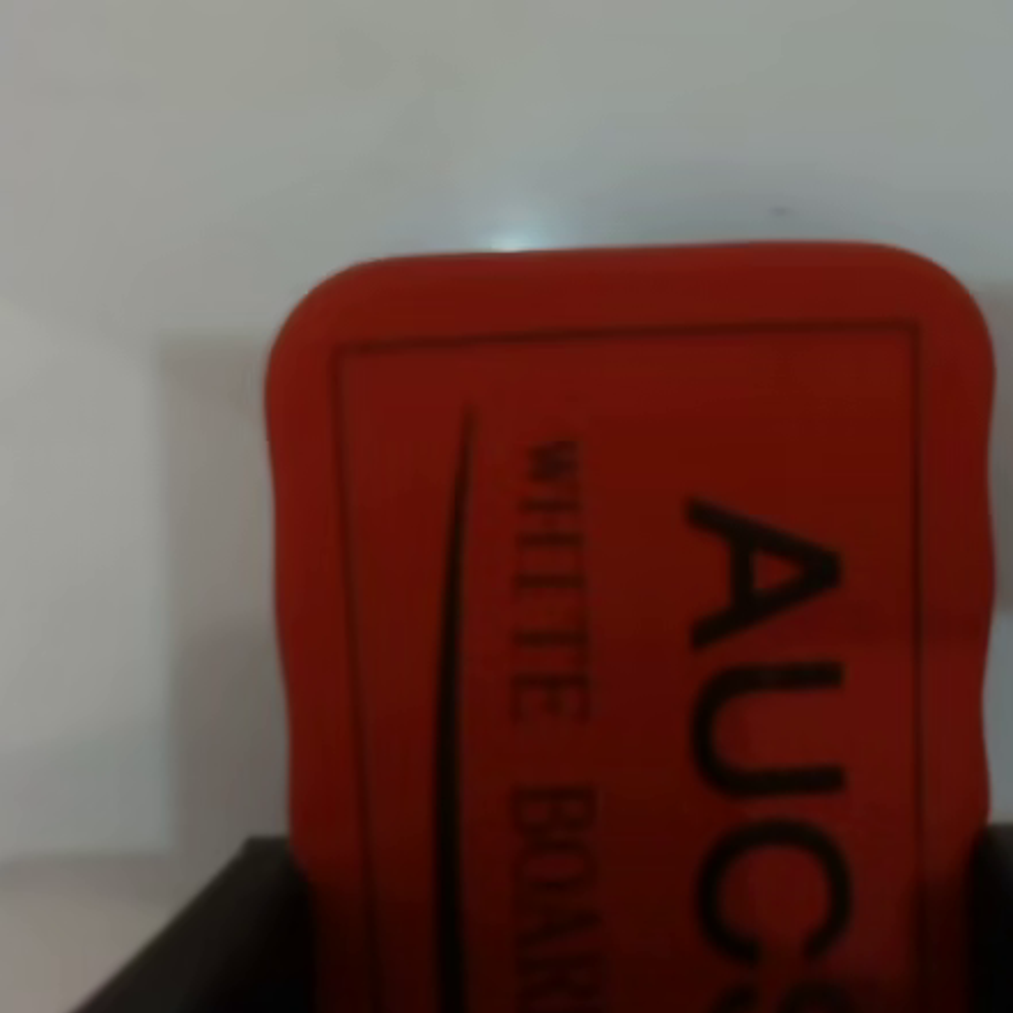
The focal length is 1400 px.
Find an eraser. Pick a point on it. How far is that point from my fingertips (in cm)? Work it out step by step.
Where the fingertips would meet: at (636, 903), depth: about 12.0 cm
Eraser: at (625, 577), depth: about 10.8 cm
Ahead = object depth - fingertip depth = 10.8 - 12.0 = -1.2 cm
Right of the fingertips: about -0.1 cm
Down from the fingertips: about -2.8 cm
Total distance = sqrt(ahead^2 + right^2 + down^2) = sqrt((-1.2)^2 + (-0.1)^2 + (-2.8)^2) = 3.0 cm
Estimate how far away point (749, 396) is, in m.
0.107
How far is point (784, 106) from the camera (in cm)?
11.9
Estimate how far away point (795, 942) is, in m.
0.113
